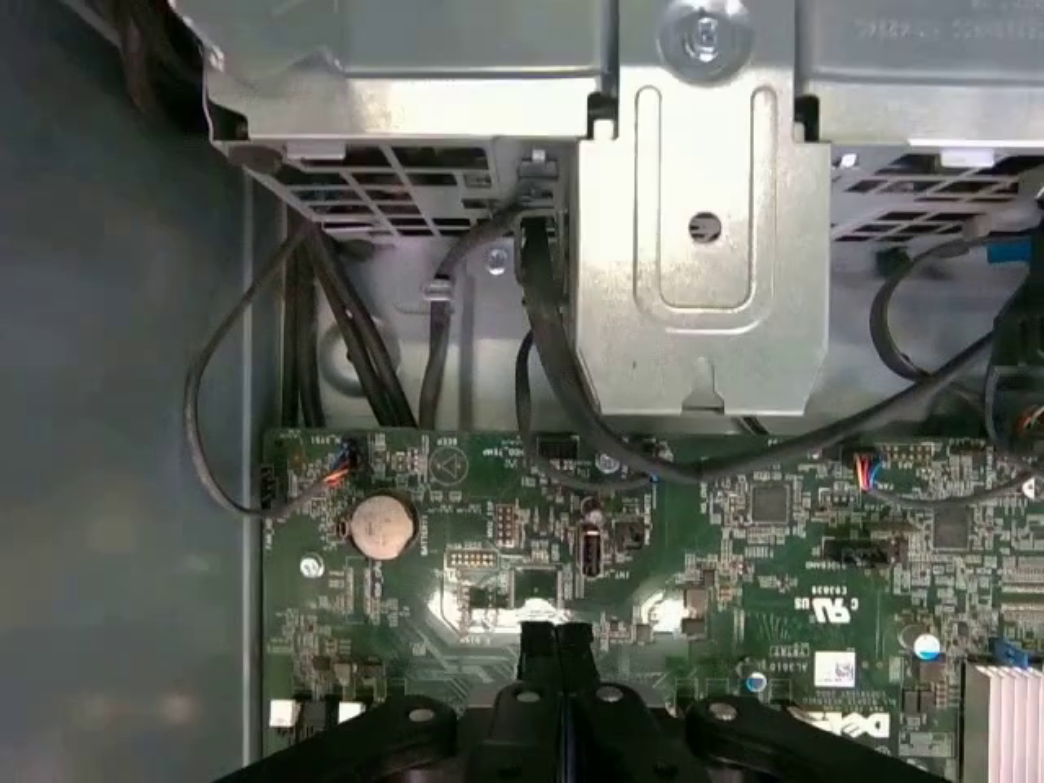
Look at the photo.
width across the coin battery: 20 millimetres
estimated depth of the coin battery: 201 millimetres
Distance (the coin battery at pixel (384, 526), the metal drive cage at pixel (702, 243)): 129 millimetres
